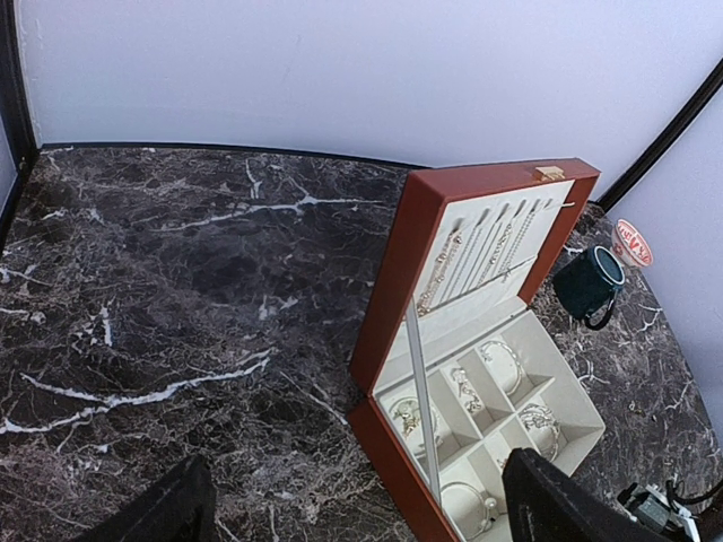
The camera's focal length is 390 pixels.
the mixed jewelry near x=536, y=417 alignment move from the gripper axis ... right 8.0 in / down 8.5 in
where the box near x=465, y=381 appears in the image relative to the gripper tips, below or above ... above
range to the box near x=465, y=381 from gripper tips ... 12.6 in
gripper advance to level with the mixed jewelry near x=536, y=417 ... 8.8 in
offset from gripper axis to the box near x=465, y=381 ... right 4.6 in / down 6.8 in
